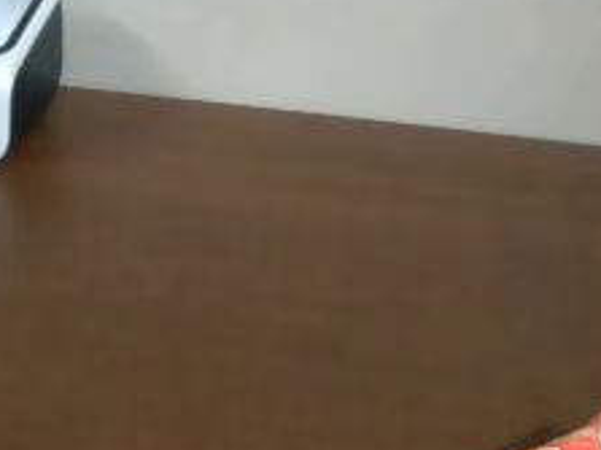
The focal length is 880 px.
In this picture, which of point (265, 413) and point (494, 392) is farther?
point (494, 392)

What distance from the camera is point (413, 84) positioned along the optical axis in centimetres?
62.5

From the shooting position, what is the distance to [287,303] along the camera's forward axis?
43.6 cm

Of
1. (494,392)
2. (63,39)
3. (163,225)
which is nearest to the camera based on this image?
(494,392)

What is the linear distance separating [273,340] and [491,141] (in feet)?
0.923

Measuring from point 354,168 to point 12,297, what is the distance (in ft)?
0.801

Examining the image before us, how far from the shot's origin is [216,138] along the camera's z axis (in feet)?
1.923

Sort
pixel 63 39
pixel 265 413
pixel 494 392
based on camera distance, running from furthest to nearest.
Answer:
pixel 63 39 > pixel 494 392 > pixel 265 413

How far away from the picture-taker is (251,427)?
35.9cm

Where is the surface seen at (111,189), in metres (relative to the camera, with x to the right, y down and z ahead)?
(-0.113, -0.021, 0.514)

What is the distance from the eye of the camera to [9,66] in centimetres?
50.5

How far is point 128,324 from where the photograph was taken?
0.406 meters

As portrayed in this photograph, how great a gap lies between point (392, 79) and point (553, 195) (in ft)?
0.448

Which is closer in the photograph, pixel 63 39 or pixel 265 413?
pixel 265 413

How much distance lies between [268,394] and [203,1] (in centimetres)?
32.8

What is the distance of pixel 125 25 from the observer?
62.0cm

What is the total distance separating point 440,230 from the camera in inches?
20.19

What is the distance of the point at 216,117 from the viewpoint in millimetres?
617

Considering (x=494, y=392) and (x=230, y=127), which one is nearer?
(x=494, y=392)

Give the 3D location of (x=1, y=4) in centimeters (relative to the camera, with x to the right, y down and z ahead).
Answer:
(-19.5, -14.4, 54.3)

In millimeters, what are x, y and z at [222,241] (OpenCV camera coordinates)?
(-44, 9, 479)

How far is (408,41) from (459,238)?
168mm

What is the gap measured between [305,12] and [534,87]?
0.162 meters
